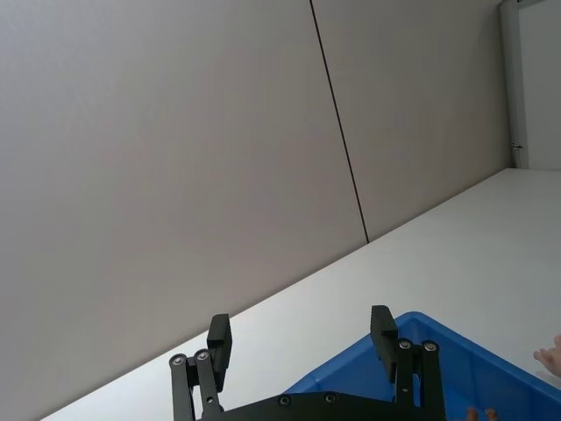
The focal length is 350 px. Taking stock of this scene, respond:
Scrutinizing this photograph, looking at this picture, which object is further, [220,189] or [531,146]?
[531,146]

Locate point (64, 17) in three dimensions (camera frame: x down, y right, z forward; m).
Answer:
(-0.225, -0.260, 0.409)

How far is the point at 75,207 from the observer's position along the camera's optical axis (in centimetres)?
44.1

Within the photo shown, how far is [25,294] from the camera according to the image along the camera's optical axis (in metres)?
0.426

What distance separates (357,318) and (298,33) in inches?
17.18

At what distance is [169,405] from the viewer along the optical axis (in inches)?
16.21

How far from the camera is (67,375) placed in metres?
0.462

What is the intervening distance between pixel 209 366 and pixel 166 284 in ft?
1.249

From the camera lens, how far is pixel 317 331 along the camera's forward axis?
46.6 cm

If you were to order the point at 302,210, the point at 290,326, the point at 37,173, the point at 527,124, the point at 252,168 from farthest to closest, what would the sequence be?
the point at 527,124 → the point at 302,210 → the point at 252,168 → the point at 290,326 → the point at 37,173

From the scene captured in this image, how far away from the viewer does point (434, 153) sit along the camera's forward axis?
70.5 cm

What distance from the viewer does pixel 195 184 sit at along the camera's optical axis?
0.505 metres

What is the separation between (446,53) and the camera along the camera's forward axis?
0.671 meters

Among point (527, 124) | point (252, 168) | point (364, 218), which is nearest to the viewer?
point (252, 168)

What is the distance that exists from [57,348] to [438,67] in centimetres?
78.7

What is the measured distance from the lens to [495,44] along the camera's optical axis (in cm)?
72.1

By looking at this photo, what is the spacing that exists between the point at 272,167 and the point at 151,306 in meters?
0.276

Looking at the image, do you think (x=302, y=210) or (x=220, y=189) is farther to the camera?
(x=302, y=210)

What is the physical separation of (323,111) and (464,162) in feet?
1.214

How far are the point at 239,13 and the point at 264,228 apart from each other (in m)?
0.324

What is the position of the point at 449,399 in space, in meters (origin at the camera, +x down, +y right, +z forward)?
(0.181, 0.156, 0.319)

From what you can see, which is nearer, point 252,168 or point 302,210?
point 252,168

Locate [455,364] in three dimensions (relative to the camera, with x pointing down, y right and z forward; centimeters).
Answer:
(14.3, 15.6, 30.8)
